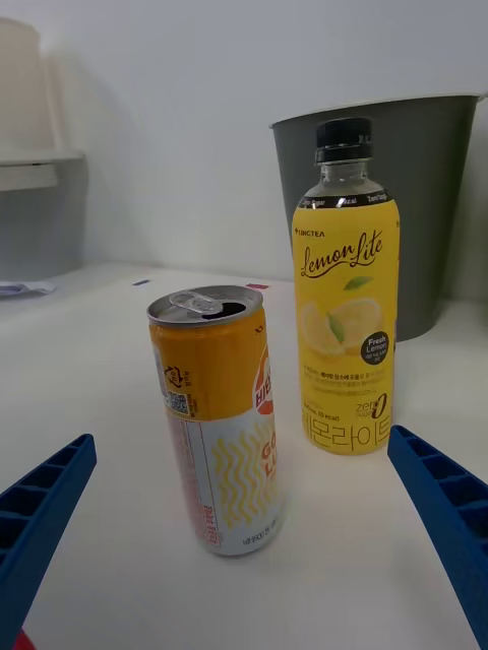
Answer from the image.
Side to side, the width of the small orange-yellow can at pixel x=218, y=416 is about 2 inches.
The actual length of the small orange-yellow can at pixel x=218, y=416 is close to 5 inches.
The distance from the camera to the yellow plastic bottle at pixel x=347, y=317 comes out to 9 inches.
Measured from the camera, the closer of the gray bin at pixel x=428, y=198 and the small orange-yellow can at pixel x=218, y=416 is the small orange-yellow can.
